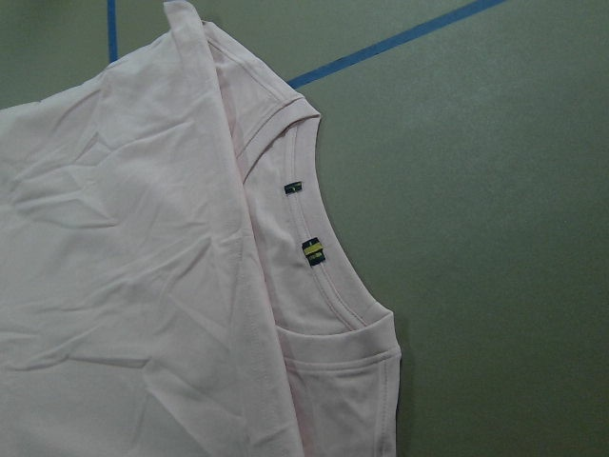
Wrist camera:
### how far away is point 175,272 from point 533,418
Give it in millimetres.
237 millimetres

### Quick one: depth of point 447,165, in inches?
10.9 inches

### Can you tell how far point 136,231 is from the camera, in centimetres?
34.1 centimetres

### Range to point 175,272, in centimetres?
31.6 centimetres

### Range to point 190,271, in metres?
0.313 metres

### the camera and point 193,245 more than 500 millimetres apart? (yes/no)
No

